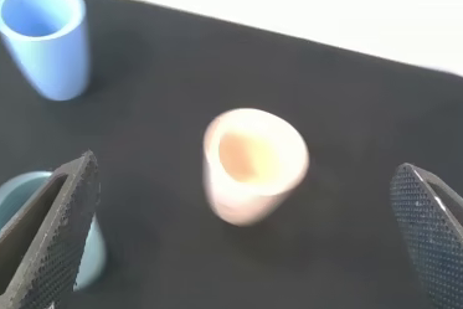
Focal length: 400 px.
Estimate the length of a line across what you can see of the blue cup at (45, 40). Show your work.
Physical size ≈ 8.0 cm
Edge pixels: (14, 59), (85, 18)
Apparent size = √((85 − 14)² + (59 − 18)²) = 82 px
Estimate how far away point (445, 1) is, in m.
0.475
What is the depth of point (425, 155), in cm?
47.7
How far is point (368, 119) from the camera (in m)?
0.493
